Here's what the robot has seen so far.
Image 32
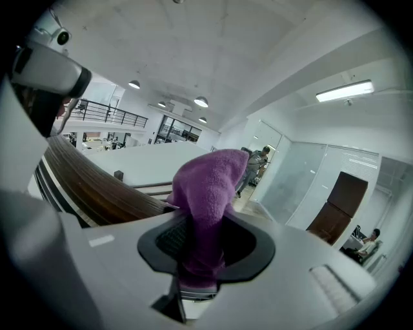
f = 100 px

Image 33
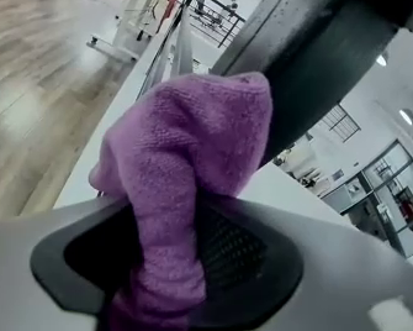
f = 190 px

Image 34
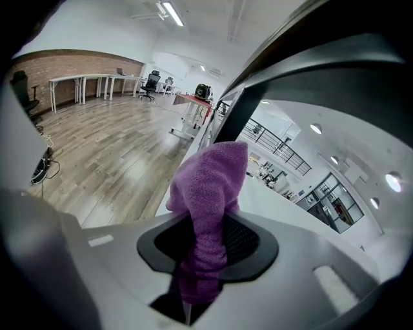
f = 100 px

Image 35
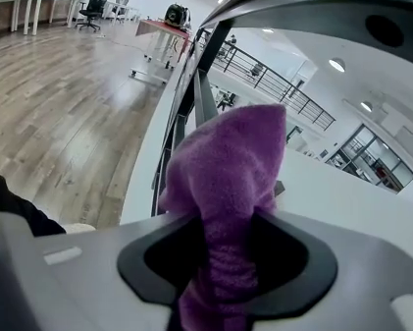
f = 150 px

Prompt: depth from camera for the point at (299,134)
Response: Approx. 22.9 feet.

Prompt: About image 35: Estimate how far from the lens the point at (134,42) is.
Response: Approx. 9.1 feet.

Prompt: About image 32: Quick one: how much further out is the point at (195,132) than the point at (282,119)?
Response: Approx. 15.5 feet.

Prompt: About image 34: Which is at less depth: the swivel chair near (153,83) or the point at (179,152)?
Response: The point at (179,152).

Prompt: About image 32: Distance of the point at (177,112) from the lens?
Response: Approx. 16.9 feet.

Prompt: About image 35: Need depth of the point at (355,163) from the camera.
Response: Approx. 15.0 feet.

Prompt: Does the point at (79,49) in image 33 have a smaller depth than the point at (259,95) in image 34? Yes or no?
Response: No.

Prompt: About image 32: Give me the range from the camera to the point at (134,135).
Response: Approx. 21.2 feet.

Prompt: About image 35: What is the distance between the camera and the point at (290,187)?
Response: Approx. 5.1 feet.

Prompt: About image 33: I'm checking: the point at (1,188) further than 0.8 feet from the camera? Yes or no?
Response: Yes.

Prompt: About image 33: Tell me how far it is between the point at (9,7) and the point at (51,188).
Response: Approx. 6.7 feet.

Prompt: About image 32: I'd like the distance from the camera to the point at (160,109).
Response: Approx. 19.2 feet.

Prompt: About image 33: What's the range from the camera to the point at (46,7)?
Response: Approx. 3.6 feet.

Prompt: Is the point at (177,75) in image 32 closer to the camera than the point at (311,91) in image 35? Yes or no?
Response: Yes.

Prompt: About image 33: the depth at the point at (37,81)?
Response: Approx. 2.6 feet.

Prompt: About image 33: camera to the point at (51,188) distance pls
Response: Approx. 2.2 feet.

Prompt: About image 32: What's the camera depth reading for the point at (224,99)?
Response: Approx. 13.0 feet.

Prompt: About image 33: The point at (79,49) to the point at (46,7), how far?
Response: Approx. 3.3 feet.

